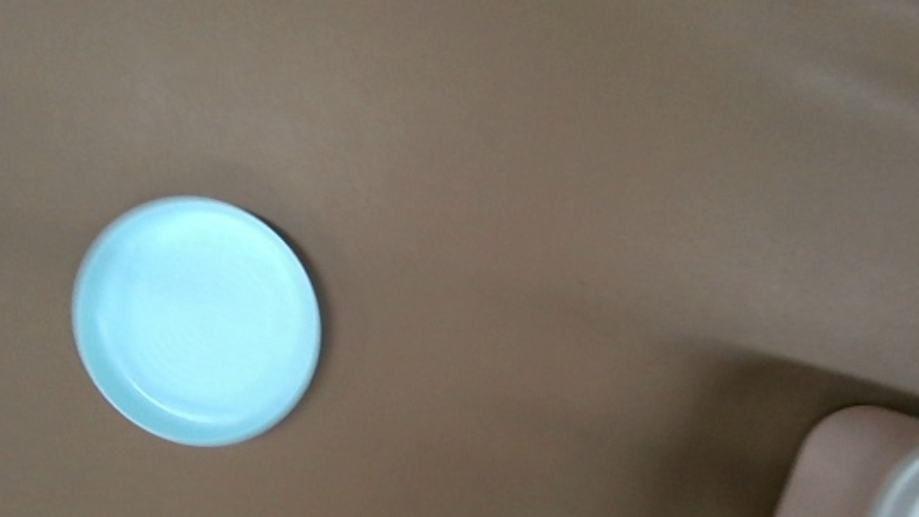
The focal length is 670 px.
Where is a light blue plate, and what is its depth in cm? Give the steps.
Position in the image: (195, 309)
Opposite edges: (105, 229), (287, 411)
Apparent span = √((287 - 105)² + (411 - 229)²) = 257 px
Actual span ≈ 18.8 cm
Depth = focal length × actual span / apparent span = 670 × 18.8 / 257 = 49.0 cm
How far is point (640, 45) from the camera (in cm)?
47.2
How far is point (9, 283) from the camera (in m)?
0.509
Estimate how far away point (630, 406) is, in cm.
51.2
